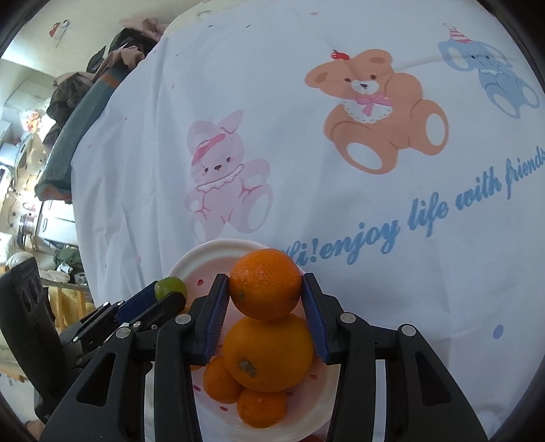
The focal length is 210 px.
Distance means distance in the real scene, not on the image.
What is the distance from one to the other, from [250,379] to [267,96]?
0.248 meters

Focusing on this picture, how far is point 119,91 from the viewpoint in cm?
39.6

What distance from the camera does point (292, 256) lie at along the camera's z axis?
0.155 meters

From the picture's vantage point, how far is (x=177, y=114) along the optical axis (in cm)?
26.9

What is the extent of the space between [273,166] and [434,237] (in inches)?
5.45

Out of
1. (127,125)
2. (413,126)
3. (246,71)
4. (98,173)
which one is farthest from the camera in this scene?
(127,125)

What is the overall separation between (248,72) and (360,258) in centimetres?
24.9

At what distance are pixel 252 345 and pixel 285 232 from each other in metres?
0.087

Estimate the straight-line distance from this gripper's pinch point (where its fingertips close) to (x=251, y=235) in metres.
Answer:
0.060

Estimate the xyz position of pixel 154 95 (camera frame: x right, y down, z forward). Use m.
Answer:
(-0.218, -0.260, 0.313)

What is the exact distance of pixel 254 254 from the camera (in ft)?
0.393

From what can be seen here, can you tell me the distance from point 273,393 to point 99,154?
1.639ft

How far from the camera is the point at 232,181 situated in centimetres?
20.1

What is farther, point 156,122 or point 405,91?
point 156,122

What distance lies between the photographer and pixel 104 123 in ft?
1.160

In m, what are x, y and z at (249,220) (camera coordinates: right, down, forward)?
(-0.013, -0.005, 0.184)

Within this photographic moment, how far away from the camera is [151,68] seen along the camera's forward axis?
0.350 m

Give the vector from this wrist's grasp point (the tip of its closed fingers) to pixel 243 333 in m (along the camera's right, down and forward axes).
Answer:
(-0.014, 0.030, -0.010)

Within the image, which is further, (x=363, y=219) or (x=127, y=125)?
(x=127, y=125)

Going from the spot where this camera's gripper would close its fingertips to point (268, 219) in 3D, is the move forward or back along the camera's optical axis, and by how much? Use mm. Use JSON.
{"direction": "forward", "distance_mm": 44}

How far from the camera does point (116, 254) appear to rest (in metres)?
0.285

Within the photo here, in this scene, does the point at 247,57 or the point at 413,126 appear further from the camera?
the point at 247,57

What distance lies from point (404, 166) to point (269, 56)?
212 mm

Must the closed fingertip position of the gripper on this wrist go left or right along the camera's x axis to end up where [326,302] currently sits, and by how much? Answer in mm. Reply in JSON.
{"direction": "right", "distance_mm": 28}

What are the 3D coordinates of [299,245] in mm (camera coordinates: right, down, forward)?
(26, 15, 153)

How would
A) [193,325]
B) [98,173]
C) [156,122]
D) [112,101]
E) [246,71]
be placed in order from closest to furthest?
[193,325] → [246,71] → [156,122] → [98,173] → [112,101]

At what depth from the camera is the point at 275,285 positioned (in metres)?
0.106
